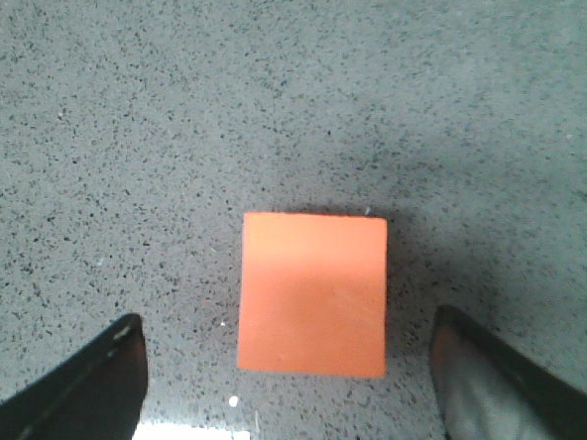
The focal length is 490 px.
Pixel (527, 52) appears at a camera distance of 28.8 cm.
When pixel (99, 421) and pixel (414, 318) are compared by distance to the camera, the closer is pixel (99, 421).
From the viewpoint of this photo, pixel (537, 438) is 7.2 cm away.
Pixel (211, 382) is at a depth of 24.5 cm.
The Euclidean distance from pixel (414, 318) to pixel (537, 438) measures 18.6 cm.
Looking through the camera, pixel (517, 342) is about 25.3 cm away.
